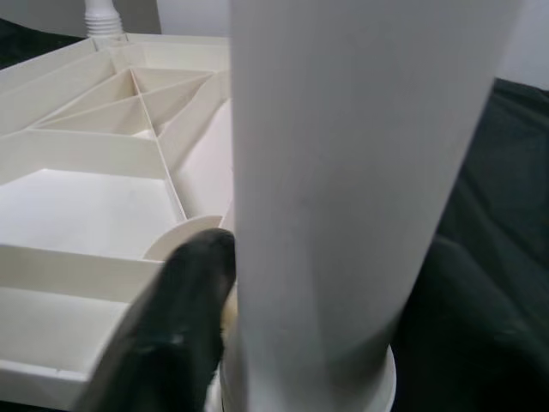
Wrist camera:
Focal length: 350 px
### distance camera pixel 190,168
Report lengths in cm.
29.7 cm

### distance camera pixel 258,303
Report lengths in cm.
6.5 cm

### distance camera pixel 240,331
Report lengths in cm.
7.4 cm

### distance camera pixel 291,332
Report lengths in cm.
6.4 cm

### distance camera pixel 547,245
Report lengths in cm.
23.6 cm

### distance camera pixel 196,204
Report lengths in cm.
25.4 cm

